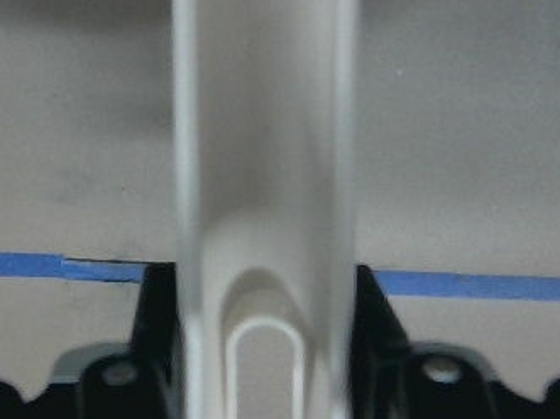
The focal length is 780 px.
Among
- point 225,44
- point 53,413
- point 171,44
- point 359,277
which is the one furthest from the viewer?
point 171,44

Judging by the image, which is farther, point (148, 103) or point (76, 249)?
point (76, 249)

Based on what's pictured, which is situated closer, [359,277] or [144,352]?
[144,352]

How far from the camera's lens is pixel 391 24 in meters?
0.22

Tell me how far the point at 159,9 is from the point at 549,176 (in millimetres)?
130

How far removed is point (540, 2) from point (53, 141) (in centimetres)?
14.7

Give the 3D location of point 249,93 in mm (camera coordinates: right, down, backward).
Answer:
(-7, -26, -176)

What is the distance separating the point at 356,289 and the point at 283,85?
0.176ft

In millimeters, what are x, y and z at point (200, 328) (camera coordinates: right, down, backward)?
(-16, 24, -162)

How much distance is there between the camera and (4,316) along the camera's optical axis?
0.867 ft

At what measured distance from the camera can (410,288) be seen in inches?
10.58

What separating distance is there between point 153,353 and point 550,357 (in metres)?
0.20

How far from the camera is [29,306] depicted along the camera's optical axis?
0.863 ft

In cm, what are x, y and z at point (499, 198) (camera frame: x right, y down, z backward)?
(6.8, -0.4, -25.4)

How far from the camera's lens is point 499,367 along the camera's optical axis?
28.7 cm

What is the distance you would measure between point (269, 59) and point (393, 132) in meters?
0.07

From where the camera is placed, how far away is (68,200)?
0.24 m

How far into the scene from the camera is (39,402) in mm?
106

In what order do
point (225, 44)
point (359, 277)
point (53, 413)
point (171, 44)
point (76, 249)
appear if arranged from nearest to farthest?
point (53, 413), point (359, 277), point (225, 44), point (171, 44), point (76, 249)

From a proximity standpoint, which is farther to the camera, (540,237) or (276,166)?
(540,237)

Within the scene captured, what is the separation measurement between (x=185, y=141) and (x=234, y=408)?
0.192ft

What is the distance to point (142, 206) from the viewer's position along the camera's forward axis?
246 mm

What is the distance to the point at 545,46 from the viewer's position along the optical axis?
231 millimetres
